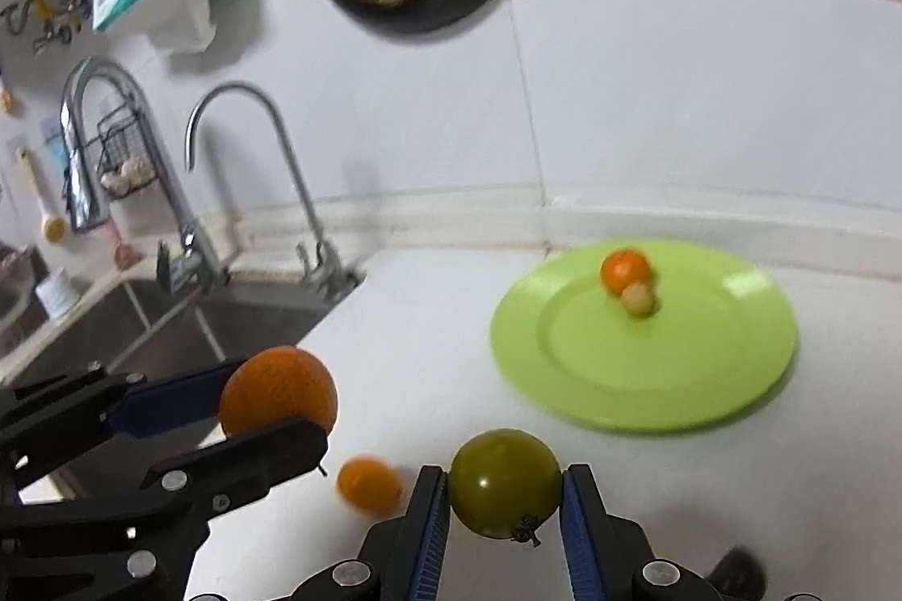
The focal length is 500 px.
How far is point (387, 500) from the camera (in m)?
0.26
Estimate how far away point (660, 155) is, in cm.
39.7
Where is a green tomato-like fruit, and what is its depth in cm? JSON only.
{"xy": [503, 483], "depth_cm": 10.4}
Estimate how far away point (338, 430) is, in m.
0.33
